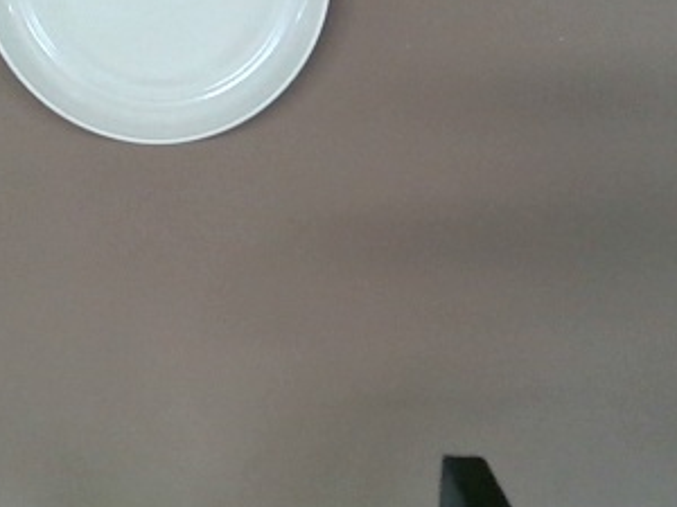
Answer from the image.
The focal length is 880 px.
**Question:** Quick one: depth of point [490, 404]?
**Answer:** 0.636 metres

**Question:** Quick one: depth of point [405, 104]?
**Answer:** 0.540 metres

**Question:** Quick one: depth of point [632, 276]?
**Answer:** 0.606 metres

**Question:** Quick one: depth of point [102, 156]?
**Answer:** 0.531 metres

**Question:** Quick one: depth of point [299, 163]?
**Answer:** 0.547 metres

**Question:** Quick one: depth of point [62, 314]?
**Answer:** 0.572 metres

